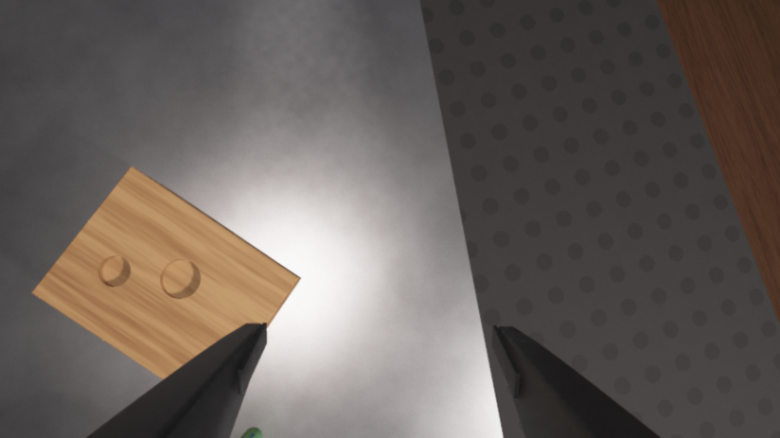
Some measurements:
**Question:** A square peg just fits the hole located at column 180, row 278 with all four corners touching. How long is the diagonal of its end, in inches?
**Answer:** approximately 0.8 inches

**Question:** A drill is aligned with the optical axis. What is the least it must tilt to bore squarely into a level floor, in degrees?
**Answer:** approximately 10 degrees

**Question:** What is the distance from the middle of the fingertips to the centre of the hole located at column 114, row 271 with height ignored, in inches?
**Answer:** approximately 4.7 inches

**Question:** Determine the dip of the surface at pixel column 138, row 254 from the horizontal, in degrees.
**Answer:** approximately 0 degrees

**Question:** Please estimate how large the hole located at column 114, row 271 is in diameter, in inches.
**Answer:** approximately 0.6 inches

